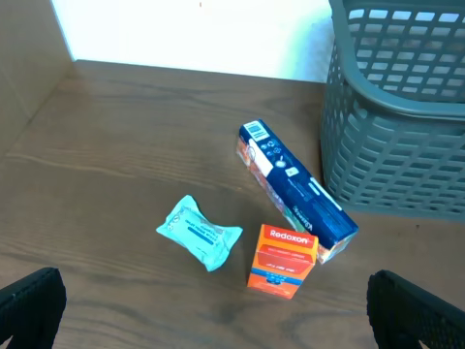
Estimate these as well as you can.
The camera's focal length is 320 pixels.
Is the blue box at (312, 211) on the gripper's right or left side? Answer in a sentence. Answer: The blue box at (312, 211) lies to the gripper's right.
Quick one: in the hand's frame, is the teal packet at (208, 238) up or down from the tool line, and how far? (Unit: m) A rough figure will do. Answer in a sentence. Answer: In gripper coordinates, the vertical correction needed to align with the teal packet at (208, 238) is 0.23 m down.
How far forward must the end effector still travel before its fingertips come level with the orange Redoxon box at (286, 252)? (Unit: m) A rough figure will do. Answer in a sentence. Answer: The gripper's remaining advance to be level with the orange Redoxon box at (286, 252) is 0.22 m.
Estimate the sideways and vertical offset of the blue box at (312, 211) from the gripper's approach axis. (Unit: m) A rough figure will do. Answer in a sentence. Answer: The sideways and vertical offset from the gripper's axis to the blue box at (312, 211) is 0.15 m right and 0.19 m down.
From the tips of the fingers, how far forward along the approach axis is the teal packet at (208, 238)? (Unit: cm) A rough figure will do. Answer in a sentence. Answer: Along the tool axis, the teal packet at (208, 238) sits beyond the tool tip by 32 cm.
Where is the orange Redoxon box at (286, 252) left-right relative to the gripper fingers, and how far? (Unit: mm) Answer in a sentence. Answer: To line the gripper up with the orange Redoxon box at (286, 252), it needs to move 83 mm right.
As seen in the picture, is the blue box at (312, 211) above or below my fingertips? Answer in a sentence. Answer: In the picture, the blue box at (312, 211) is above the fingertips.
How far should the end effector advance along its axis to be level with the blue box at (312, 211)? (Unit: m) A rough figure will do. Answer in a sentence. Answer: The gripper's remaining advance to be level with the blue box at (312, 211) is 0.33 m.
